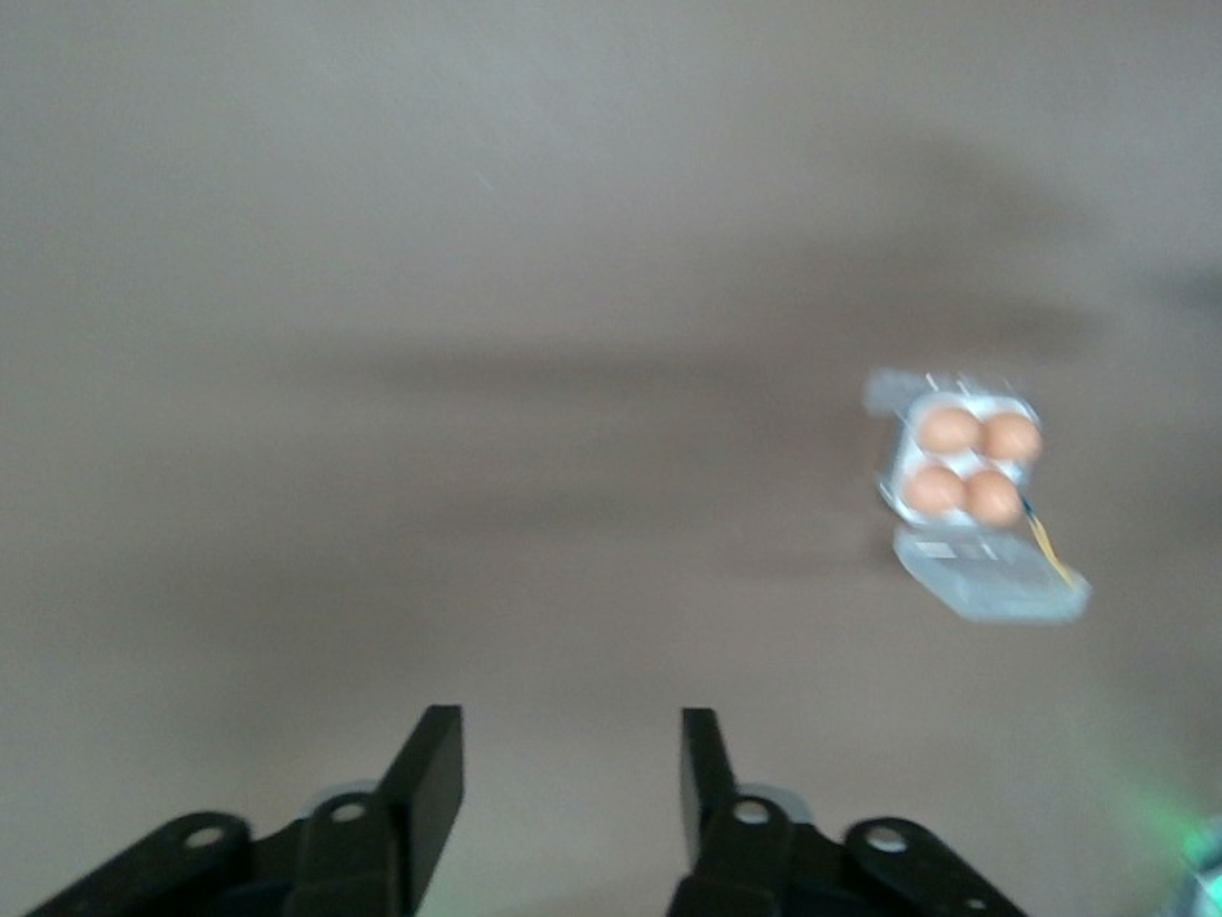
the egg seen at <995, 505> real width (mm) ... 39
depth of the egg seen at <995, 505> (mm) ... 554
